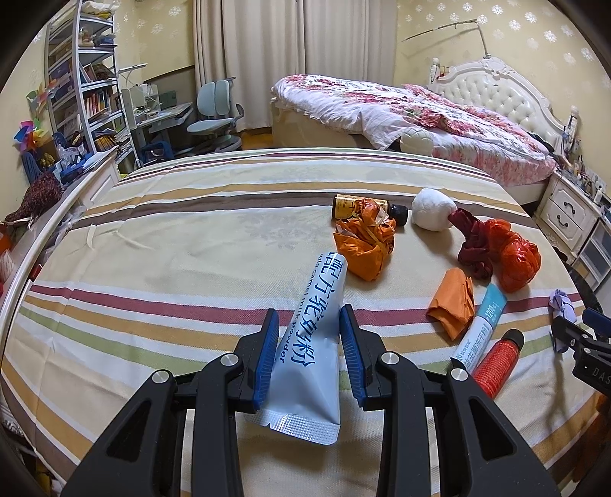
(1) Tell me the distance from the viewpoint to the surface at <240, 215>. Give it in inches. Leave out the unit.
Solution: 9.0
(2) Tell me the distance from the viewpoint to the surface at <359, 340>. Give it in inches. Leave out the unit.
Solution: 3.4
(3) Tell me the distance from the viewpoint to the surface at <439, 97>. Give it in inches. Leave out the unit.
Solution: 62.5
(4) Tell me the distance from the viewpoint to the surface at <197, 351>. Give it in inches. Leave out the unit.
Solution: 5.0
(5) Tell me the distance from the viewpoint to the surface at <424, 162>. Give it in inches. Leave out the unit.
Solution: 13.4
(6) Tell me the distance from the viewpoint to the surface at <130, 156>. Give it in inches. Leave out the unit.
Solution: 50.3
